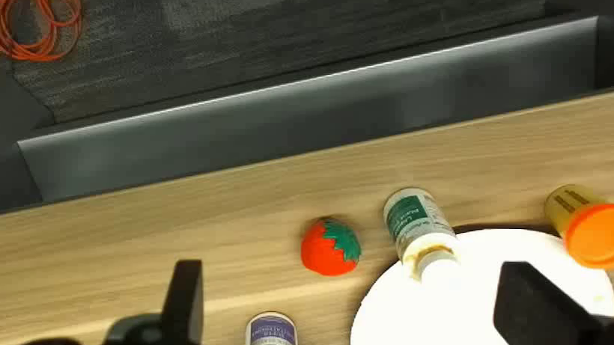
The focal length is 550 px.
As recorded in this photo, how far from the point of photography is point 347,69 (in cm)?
128.1

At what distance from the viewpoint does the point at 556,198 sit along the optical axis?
0.449 meters

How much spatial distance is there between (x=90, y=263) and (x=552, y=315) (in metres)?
0.403

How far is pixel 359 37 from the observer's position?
1.494 meters

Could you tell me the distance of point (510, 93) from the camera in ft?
4.282

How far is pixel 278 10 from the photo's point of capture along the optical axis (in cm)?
145.3

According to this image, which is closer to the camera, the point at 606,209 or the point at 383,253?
the point at 606,209

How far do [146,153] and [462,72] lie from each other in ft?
2.461

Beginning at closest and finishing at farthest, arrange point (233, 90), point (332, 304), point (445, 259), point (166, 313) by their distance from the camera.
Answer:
point (166, 313) < point (445, 259) < point (332, 304) < point (233, 90)

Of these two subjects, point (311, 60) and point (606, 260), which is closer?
point (606, 260)

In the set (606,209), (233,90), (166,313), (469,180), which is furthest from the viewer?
(233,90)

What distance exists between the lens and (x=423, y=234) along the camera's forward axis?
1.253 ft

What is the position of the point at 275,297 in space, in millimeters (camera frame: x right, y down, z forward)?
(-28, 110, 478)

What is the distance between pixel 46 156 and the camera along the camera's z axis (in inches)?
50.30

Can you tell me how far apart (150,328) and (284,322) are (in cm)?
37.6

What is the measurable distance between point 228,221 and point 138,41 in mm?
1158

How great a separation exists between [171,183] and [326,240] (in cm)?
13.1

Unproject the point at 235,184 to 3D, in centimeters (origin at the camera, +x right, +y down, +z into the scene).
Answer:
(-5.7, 1.0, 43.4)

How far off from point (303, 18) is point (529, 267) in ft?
4.536

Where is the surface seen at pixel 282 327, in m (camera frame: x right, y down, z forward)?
(-0.021, 0.134, 0.467)

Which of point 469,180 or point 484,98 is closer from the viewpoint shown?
point 469,180

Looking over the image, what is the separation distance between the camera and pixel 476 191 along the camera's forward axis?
1.475 ft

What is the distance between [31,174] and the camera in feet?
4.206
